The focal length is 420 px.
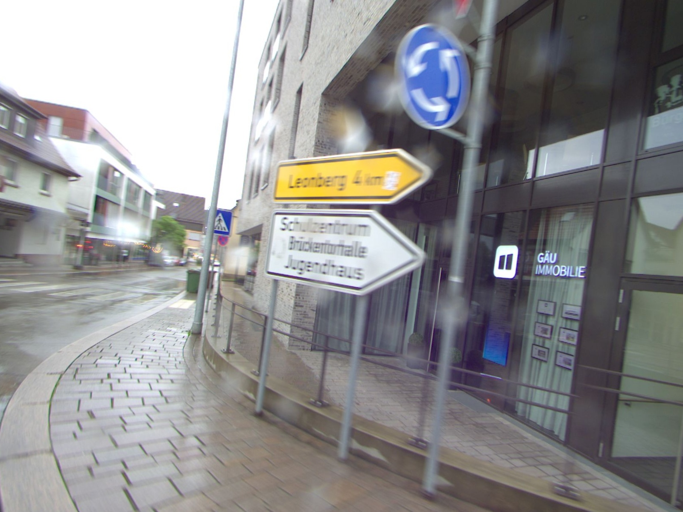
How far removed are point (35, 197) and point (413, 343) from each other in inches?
923

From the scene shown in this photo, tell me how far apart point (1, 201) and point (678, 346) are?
84.9ft

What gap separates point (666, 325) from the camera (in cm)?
611

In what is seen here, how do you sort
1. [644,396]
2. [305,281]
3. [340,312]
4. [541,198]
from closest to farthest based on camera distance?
[305,281] < [644,396] < [541,198] < [340,312]

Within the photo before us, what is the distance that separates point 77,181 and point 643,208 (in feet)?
118

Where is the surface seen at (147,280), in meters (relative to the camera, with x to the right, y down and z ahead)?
(-12.13, 1.48, 26.09)

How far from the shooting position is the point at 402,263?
10.1ft

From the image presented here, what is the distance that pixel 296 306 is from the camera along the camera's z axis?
10.1m

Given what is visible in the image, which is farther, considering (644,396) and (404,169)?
(644,396)

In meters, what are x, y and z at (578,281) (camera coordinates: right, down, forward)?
(3.75, 0.40, 6.74)

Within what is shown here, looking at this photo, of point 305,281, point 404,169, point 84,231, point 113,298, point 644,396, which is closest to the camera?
point 404,169

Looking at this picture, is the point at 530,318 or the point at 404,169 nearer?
the point at 404,169

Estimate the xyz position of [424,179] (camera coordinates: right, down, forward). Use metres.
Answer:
(0.60, -0.53, 3.06)

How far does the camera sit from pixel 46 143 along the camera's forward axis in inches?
1021

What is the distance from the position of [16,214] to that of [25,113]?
5180mm

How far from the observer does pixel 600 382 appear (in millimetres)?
5816

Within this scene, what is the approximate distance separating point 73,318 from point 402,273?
8.15 meters

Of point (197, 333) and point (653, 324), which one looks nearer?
point (653, 324)

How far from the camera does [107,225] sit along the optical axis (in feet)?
121

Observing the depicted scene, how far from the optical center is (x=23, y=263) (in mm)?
22158

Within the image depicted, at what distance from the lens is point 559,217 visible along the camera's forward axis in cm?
734

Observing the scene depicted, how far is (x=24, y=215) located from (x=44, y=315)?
17.8 metres

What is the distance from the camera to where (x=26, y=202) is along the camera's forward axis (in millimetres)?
22359
